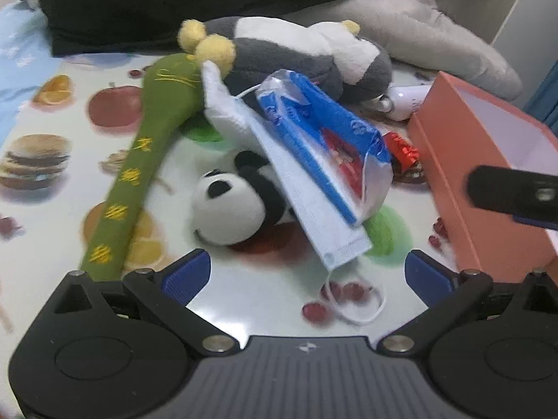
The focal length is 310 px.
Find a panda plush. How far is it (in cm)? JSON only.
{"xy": [236, 206], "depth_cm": 21.9}
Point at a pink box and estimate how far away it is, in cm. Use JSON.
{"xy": [463, 128], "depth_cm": 35.6}
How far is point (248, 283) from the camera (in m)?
0.233
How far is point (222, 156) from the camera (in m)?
0.321
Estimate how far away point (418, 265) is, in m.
0.122
